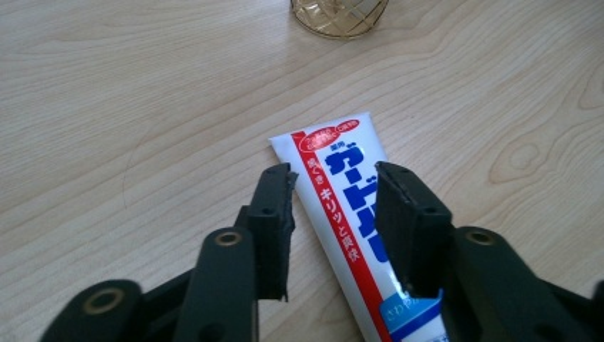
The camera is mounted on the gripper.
How much larger is the depth of pixel (x=170, y=17) than that of pixel (x=522, y=250)? Measure in cm.

approximately 5.3 centimetres

How far do you reckon pixel (x=117, y=223) is from pixel (x=301, y=138)? Measure in cm.

approximately 10.4 centimetres

how much further is pixel (x=117, y=223) than pixel (x=415, y=321) from the cam
Measure in cm.

approximately 3.9 centimetres

Please tell me the depth of pixel (x=301, y=138) as seen from the camera. Measure in cm.

approximately 16.8 centimetres

What depth would a depth sensor at the camera report for pixel (x=83, y=188)? Measure in cm.

approximately 16.3 centimetres

Work out how far pixel (x=205, y=161) is from the camera's viewpoint. Measure in cm.

approximately 17.4 centimetres

